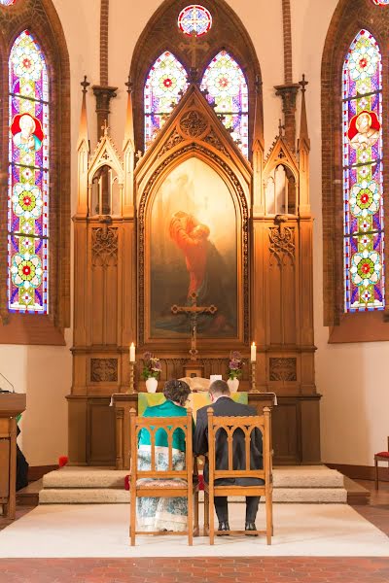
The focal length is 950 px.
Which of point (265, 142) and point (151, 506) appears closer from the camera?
point (151, 506)

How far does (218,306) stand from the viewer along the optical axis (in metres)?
15.9

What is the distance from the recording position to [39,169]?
16766 millimetres

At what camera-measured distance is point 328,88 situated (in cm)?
1703

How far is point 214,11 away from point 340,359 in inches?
277

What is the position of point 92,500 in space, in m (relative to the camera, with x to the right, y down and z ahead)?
(-1.34, 2.75, 12.52)

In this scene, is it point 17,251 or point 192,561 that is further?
point 17,251

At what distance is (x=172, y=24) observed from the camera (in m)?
18.0

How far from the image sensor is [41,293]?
650 inches

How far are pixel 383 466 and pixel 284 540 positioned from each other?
6516mm

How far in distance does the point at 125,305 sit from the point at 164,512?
6175mm

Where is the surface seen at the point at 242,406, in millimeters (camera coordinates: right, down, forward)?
(498, 1193, 9859)

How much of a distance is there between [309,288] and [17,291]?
4.94 m

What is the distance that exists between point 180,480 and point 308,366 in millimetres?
6422

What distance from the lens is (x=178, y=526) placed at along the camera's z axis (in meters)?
9.73

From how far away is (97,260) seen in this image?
1562 cm

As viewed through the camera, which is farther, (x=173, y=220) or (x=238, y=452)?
(x=173, y=220)

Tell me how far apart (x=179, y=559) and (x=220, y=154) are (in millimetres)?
9064

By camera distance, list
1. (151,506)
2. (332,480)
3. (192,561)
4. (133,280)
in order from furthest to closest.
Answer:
(133,280), (332,480), (151,506), (192,561)

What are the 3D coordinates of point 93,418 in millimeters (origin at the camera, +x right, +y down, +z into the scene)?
(-1620, 2042, 15328)

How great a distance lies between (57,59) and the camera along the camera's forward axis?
17.2m

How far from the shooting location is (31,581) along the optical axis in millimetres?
7488

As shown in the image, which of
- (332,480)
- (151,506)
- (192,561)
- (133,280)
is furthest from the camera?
(133,280)
